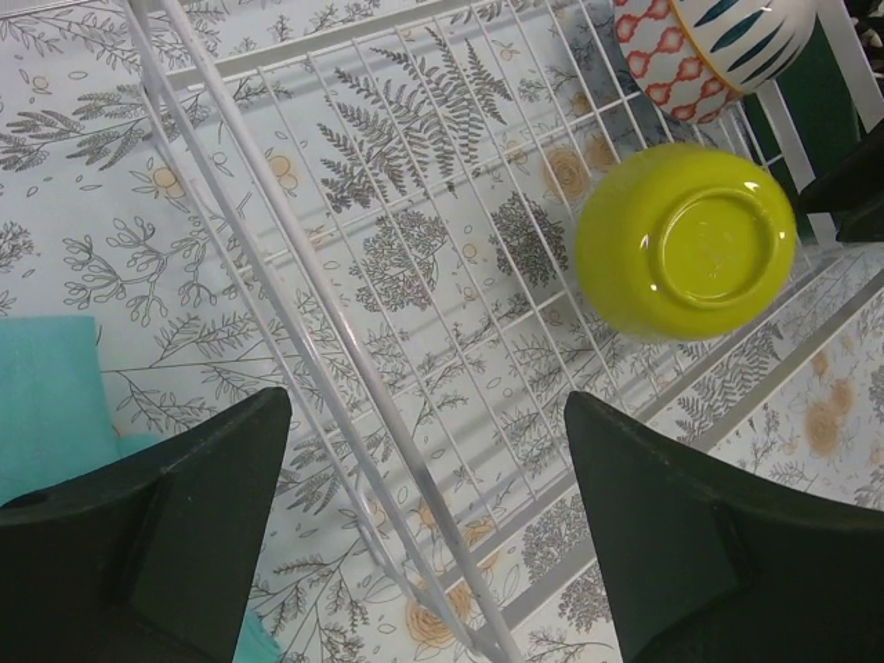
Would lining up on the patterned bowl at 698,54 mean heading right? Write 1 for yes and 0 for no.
1

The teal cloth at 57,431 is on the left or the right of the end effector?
left

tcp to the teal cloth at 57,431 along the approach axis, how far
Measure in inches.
1.1 in

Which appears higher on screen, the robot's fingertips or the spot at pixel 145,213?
the spot at pixel 145,213

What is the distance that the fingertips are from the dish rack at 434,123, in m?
0.241 m

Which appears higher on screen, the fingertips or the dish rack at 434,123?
the dish rack at 434,123

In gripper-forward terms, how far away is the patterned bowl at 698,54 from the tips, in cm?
25.0 cm

